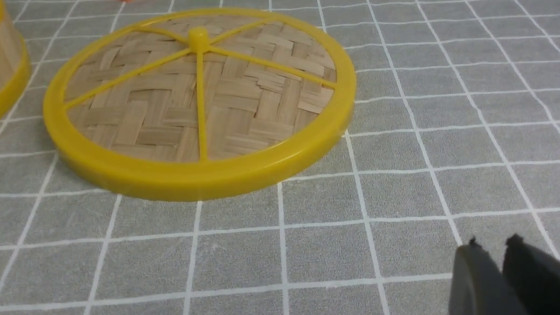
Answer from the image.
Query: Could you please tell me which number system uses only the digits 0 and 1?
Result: Binary
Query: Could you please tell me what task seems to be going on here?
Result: Possibly handling a steamer lid
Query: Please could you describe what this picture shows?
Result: A round woven lid with a yellow rim and yellow spokes lies on a grey surface with a grid of pale lines, with part of another yellow-edged object at the left and a dark gripper tip at the lower right.
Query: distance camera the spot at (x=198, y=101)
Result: 32.4 cm.
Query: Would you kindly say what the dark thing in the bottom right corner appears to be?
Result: Probably part of the gripper
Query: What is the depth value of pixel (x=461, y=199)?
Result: 29.1 cm.
